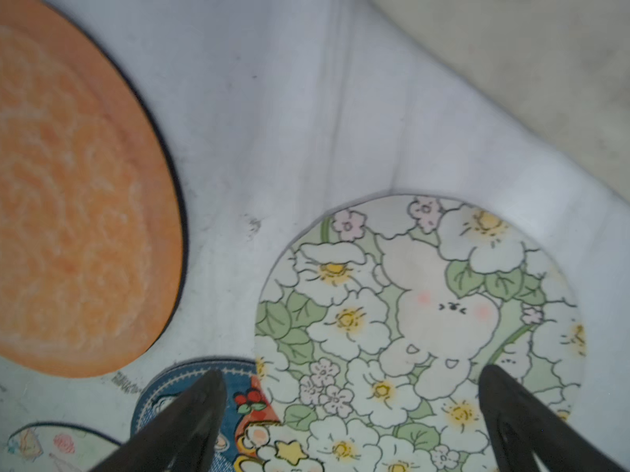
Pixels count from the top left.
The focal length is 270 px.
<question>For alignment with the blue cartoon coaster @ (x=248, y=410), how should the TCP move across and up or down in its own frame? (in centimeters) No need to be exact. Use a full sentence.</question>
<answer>The sideways and vertical offset from the gripper's axis to the blue cartoon coaster @ (x=248, y=410) is 7 cm to the left and 10 cm down.</answer>
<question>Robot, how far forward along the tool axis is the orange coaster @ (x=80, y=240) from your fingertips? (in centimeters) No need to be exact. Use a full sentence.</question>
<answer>The forward offset of the orange coaster @ (x=80, y=240) from the gripper's fingertips along the approach axis is 8 cm.</answer>
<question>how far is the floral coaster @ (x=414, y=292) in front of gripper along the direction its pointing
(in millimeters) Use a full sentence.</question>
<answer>Along where the gripper points, the separation between its tips and the floral coaster @ (x=414, y=292) is 54 mm.</answer>
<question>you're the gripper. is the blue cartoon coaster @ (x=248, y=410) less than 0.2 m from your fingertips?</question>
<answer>yep</answer>
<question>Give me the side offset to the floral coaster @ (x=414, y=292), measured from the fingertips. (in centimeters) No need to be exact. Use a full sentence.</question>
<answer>The side-to-side move that centers the gripper on the floral coaster @ (x=414, y=292) is 3 cm to the right.</answer>
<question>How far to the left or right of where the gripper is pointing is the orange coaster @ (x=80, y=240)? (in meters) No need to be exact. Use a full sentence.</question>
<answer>Seen from the wrist camera, the orange coaster @ (x=80, y=240) is offset from the fingertips by 0.17 m to the left.</answer>
